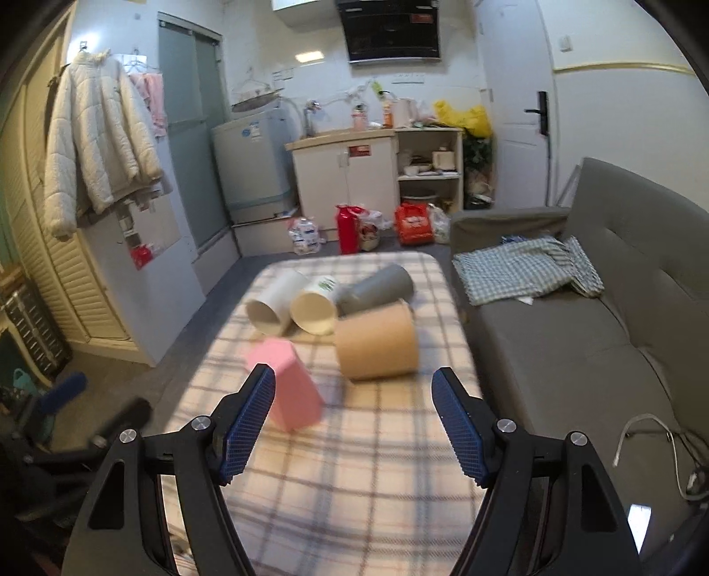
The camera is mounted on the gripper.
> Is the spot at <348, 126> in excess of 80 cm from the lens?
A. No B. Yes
B. Yes
